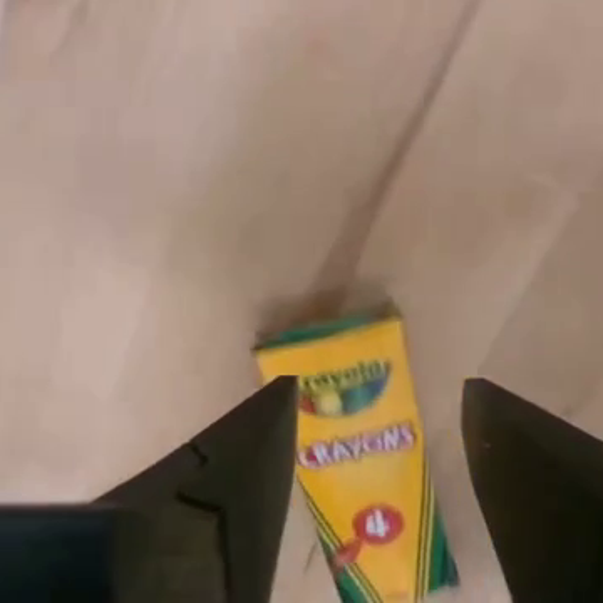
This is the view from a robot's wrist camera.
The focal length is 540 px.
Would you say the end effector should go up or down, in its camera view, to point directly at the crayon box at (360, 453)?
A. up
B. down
B
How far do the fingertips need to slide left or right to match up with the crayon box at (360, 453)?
0.5 centimetres left
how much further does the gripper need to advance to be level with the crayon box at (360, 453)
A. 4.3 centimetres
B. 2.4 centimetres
B
